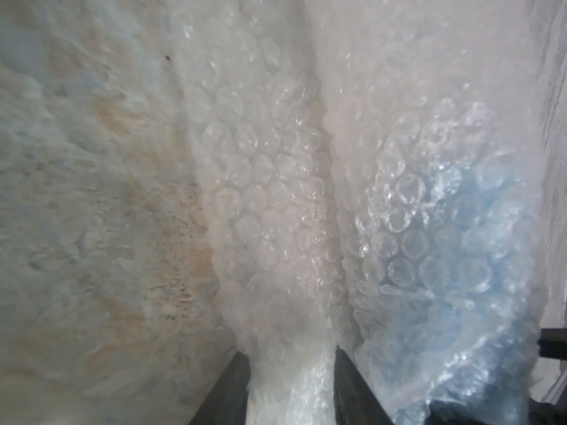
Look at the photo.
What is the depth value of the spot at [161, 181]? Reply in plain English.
The spot at [161, 181] is at a depth of 77 millimetres.
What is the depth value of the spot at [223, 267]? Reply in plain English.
The spot at [223, 267] is at a depth of 86 millimetres.
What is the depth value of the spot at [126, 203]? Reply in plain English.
The spot at [126, 203] is at a depth of 73 millimetres.
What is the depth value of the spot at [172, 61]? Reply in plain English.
The spot at [172, 61] is at a depth of 75 millimetres.
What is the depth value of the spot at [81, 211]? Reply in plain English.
The spot at [81, 211] is at a depth of 69 millimetres.
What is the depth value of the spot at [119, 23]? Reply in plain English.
The spot at [119, 23] is at a depth of 70 millimetres.
